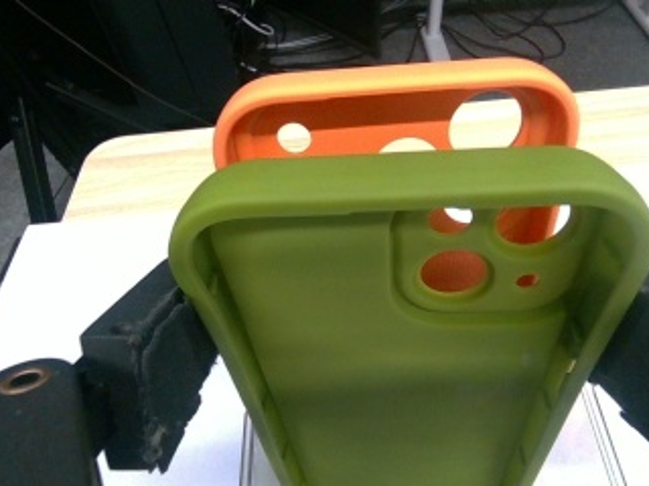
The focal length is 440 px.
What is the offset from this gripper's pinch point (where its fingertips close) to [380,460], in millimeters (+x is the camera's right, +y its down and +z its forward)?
(-4, 52, 5)

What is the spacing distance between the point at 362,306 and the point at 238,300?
2.3 centimetres

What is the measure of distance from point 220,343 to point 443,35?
65.52 inches

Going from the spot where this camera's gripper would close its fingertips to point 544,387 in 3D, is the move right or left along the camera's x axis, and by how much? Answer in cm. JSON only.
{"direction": "right", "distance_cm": 2.7}

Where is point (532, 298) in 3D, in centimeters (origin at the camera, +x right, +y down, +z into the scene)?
(3.8, 1.0, 7.8)

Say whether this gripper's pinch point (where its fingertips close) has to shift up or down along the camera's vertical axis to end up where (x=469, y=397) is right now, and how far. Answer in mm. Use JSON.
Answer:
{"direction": "down", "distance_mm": 27}

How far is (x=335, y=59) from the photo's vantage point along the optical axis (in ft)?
4.899

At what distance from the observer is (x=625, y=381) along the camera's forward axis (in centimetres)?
7.4

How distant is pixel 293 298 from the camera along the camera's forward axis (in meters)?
0.080

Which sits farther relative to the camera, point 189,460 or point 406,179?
point 189,460

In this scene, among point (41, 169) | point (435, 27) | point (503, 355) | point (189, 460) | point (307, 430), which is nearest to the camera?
point (503, 355)

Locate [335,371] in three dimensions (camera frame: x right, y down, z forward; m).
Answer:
(0.002, 0.027, 0.091)

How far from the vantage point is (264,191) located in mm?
63

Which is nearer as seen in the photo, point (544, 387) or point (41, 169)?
point (544, 387)

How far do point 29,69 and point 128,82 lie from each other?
0.752ft

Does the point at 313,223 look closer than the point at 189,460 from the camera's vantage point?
Yes

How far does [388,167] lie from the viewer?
0.064 m

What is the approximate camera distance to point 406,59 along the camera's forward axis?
1465 mm

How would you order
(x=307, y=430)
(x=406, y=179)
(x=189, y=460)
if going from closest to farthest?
(x=406, y=179) → (x=307, y=430) → (x=189, y=460)

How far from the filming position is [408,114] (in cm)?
9.4

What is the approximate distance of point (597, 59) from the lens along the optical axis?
1349 mm

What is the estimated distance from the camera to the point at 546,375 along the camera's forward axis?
0.086m

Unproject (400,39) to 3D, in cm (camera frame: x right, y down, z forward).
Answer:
(27.1, -72.2, 153.1)

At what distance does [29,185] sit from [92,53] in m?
0.336

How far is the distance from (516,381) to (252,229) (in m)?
0.062

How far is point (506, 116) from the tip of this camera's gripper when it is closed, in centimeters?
25.9
